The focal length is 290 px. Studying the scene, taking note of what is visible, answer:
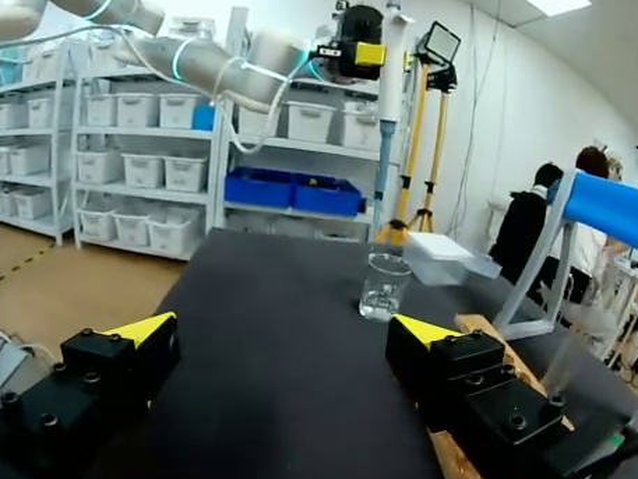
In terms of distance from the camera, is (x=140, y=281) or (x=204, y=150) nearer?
(x=140, y=281)

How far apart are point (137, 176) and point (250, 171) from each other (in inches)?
33.41

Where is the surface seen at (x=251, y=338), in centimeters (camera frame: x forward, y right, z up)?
(33.1, -7.7, -11.9)

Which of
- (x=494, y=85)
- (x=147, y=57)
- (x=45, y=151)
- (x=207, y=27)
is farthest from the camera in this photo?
(x=494, y=85)

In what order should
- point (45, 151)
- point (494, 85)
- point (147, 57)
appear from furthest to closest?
point (494, 85) > point (45, 151) > point (147, 57)

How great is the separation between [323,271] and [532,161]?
3.151m

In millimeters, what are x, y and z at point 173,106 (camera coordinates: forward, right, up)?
(1603, -929, 856)

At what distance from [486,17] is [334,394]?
3.302 m

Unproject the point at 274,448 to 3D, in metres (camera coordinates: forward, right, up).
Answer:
(0.196, -0.031, -0.174)

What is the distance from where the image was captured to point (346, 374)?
0.299 meters

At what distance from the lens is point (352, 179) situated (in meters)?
2.374

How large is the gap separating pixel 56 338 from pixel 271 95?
4.874ft

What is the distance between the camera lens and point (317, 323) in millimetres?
384

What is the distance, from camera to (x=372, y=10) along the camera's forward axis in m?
0.317

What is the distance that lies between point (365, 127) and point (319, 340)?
1607 mm

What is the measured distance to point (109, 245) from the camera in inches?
70.12

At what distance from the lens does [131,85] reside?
182.9 cm

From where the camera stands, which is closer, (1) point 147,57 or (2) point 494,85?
(1) point 147,57

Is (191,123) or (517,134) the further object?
(517,134)

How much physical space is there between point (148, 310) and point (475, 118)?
2.950 m

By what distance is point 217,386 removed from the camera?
249 millimetres

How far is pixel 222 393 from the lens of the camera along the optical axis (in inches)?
9.55

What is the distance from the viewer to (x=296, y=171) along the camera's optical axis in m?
2.313
